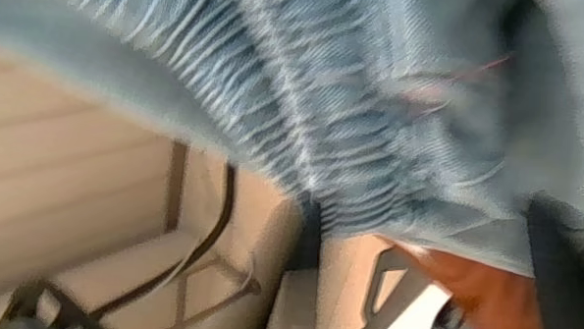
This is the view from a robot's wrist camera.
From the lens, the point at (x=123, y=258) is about 171 cm away.
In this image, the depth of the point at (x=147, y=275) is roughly 170 cm.
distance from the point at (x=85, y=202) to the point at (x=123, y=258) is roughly 21 cm
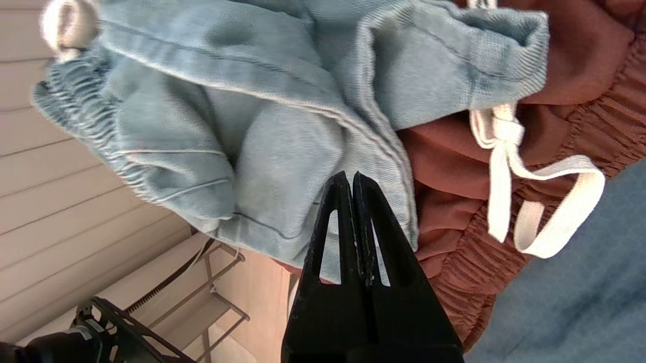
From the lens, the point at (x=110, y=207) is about 129 cm away.
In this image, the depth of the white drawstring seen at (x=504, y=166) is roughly 16 cm.
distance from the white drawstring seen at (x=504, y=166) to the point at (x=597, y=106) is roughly 4 cm
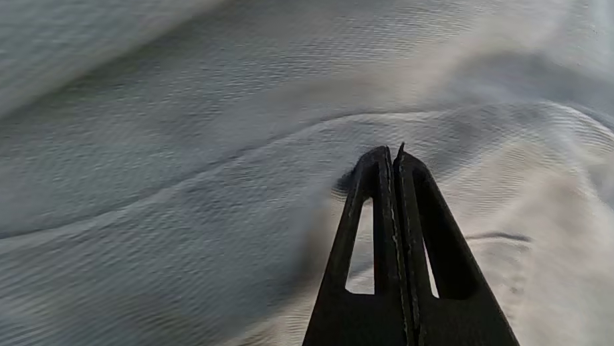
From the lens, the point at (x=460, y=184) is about 15 cm away.
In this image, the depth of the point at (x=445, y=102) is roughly 15 cm.
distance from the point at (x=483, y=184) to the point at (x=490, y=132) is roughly 2 cm
